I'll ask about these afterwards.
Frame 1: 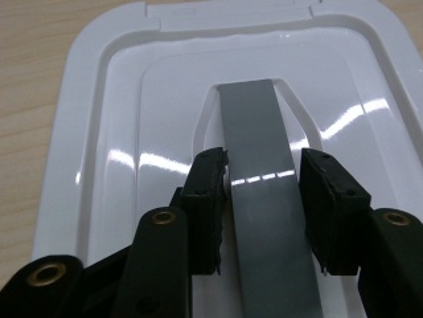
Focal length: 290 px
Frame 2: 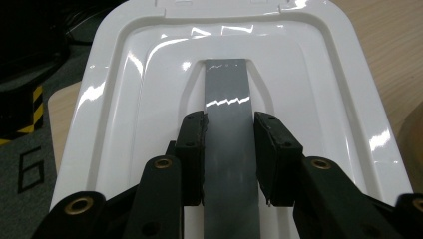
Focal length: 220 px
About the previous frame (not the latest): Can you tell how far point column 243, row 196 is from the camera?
3.6 inches
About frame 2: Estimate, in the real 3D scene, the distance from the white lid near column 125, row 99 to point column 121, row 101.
0.1 inches
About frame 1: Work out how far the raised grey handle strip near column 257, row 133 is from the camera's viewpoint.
4.0 inches
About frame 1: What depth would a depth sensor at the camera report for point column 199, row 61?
5.6 inches
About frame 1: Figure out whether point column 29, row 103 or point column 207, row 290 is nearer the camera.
point column 207, row 290
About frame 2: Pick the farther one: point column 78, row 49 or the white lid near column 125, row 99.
point column 78, row 49
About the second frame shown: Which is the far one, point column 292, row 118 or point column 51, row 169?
point column 51, row 169
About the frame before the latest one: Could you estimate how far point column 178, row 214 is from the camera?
2.8 inches
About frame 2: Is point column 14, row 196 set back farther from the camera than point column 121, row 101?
yep
